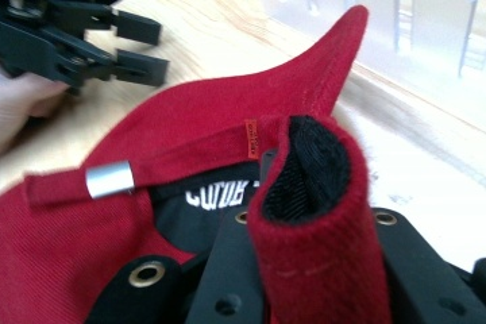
- Tell me the width of the silver buckle at x=110, y=178 in the real world.
- 2.5 centimeters.
- How far does the silver buckle at x=110, y=178 lie from the point of view of this shot?
- 16.8 centimeters.
